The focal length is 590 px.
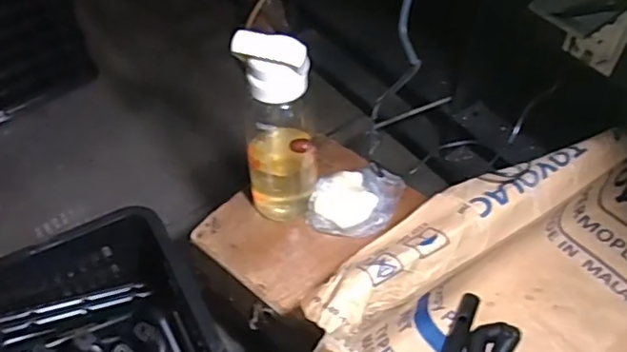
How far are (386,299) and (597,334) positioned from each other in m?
0.287

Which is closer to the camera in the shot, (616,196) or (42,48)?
(616,196)

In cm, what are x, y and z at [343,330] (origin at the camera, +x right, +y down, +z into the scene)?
(3.0, 15.4, 58.8)

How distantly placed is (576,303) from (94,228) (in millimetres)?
610

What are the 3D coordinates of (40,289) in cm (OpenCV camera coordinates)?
(-34.9, 14.5, 75.7)

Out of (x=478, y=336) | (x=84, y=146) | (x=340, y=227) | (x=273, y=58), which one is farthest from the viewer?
(x=84, y=146)

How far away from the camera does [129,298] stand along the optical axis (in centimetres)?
80.0

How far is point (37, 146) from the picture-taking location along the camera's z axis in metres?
1.213

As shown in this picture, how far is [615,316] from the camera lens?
0.729 m

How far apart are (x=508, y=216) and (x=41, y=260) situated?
0.566 meters

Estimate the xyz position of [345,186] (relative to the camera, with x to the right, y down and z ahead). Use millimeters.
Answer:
(43, 15, 800)

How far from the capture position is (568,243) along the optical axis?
79.8 centimetres

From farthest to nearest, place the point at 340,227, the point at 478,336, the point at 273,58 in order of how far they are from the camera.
the point at 340,227, the point at 478,336, the point at 273,58

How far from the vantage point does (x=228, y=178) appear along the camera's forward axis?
113.0cm

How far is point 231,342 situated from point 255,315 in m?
0.189

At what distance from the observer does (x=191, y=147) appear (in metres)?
1.193

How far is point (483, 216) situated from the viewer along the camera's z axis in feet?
2.172

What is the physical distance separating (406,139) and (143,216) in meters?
0.594

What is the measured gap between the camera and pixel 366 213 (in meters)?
0.784

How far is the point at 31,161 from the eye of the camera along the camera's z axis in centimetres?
118.0

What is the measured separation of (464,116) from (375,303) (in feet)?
1.574

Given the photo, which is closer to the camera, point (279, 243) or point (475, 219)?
point (475, 219)

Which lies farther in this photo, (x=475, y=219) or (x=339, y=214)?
(x=339, y=214)
